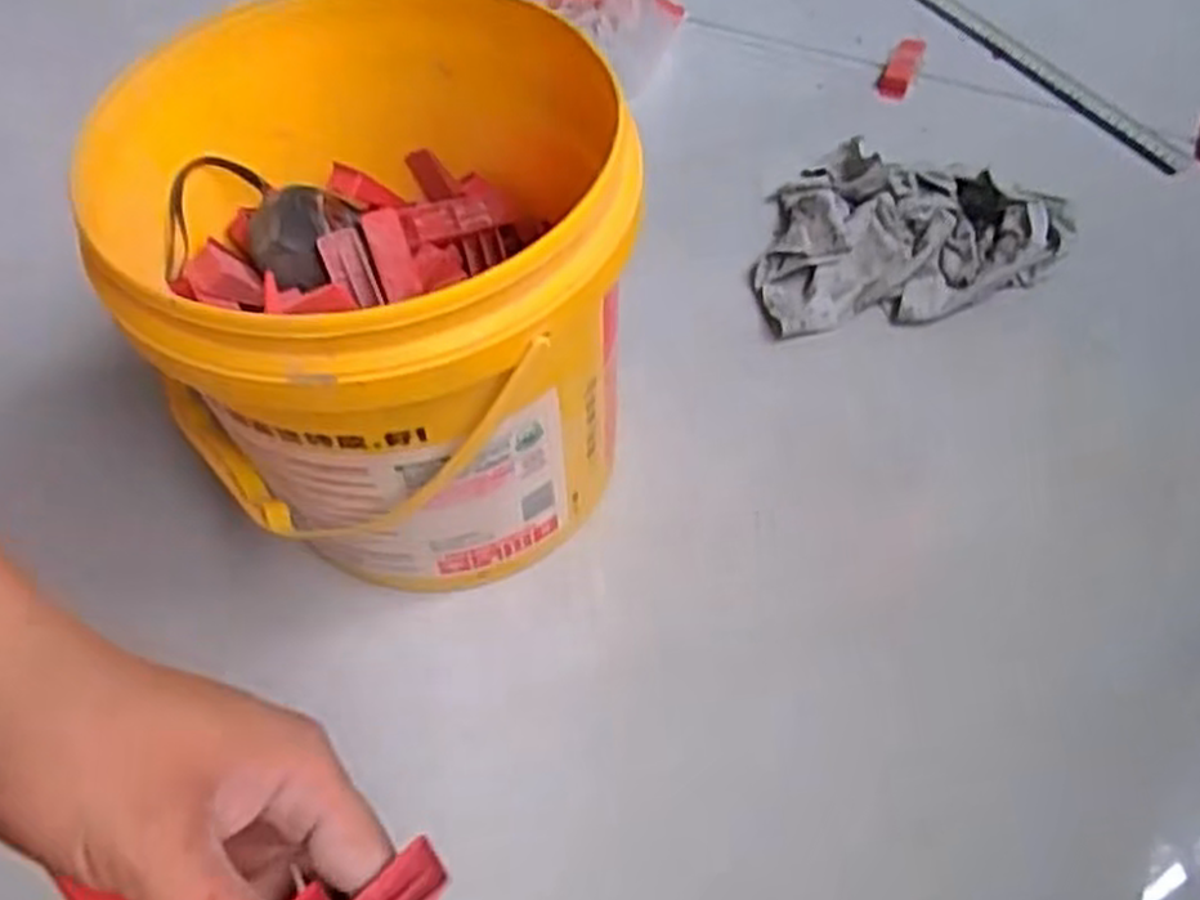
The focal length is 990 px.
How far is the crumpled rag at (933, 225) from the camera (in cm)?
72.5
